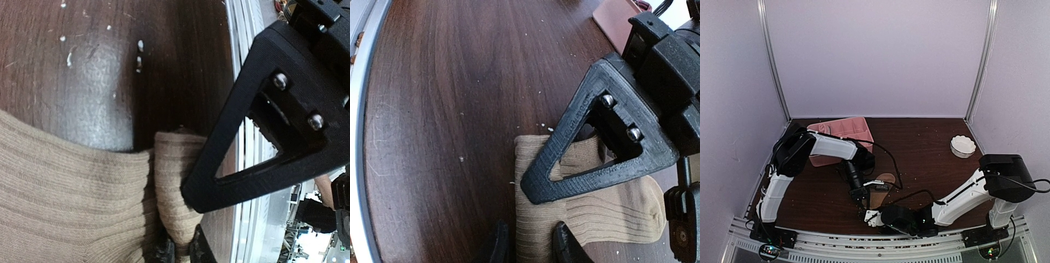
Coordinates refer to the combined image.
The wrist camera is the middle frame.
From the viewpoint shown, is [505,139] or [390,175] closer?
[390,175]

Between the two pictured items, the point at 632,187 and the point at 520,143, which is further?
the point at 632,187

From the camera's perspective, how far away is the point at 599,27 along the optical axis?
287 mm

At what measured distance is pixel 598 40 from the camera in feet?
0.850

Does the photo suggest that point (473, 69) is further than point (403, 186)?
Yes

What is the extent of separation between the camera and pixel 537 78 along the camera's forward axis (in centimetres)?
15.3

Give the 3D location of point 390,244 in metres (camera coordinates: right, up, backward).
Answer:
(-0.069, -0.057, -0.063)

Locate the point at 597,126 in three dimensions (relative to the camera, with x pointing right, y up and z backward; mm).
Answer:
(45, 3, -114)

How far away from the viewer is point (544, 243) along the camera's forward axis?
0.091 metres

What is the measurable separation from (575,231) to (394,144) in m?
0.126

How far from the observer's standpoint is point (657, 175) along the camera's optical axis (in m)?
0.207

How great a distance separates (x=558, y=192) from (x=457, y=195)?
5.4 cm

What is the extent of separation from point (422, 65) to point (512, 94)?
68 mm

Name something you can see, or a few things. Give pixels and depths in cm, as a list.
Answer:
- sock (612,211): 13.7 cm

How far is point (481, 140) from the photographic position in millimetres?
109

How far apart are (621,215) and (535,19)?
226mm

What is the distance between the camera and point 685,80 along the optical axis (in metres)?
0.055

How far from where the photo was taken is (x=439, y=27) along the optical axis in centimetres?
12.2
